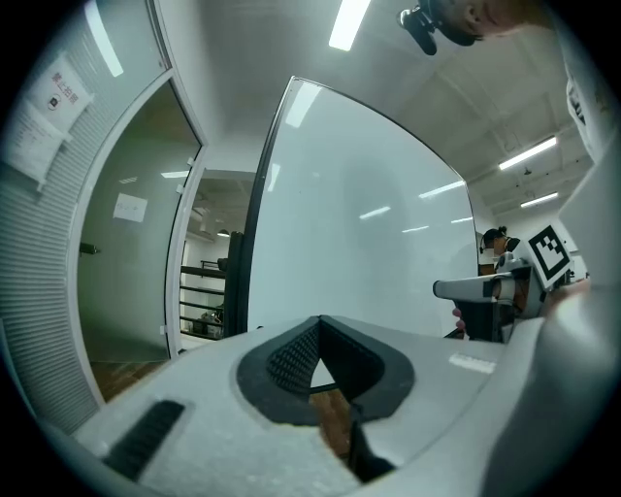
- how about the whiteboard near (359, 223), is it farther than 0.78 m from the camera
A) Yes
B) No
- B) No
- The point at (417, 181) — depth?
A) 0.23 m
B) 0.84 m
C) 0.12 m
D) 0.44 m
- D) 0.44 m
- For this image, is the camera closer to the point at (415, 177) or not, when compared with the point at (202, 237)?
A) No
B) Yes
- B) Yes
